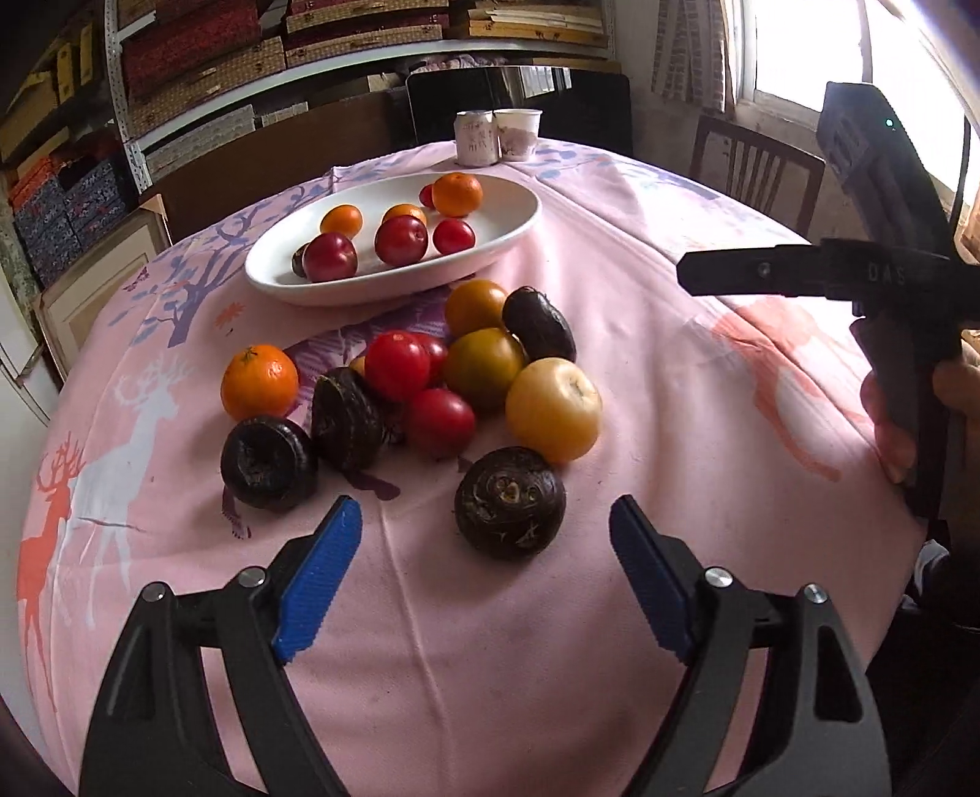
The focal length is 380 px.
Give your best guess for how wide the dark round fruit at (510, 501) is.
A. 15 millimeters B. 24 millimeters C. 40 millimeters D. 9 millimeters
C
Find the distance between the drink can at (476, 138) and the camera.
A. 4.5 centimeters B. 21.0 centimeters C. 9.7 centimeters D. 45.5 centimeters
D
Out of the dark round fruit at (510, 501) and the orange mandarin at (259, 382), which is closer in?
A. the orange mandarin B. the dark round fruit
B
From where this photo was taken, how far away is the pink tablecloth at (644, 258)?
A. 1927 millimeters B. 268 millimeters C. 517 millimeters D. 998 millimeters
B
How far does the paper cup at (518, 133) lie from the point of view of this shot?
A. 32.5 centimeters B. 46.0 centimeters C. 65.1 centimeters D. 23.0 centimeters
B
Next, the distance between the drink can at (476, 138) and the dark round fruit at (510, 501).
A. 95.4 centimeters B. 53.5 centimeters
B
